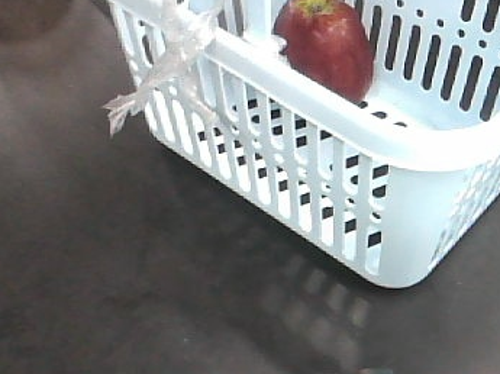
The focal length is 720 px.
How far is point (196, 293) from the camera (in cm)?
42.6
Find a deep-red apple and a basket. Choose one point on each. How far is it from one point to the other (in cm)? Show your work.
Deep-red apple: at (322, 32), depth ~ 46.8 cm
Basket: at (483, 18), depth ~ 45.1 cm
Gap across the image ~ 10.1 cm
Depth gap = 46.8 - 45.1 = 1.7 cm
Total distance = sqrt(gap across the image**2 + depth gap**2) = sqrt(10.1**2 + 1.7**2) = 10.2 cm
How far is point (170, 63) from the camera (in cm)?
33.1
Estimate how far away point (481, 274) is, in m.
0.446
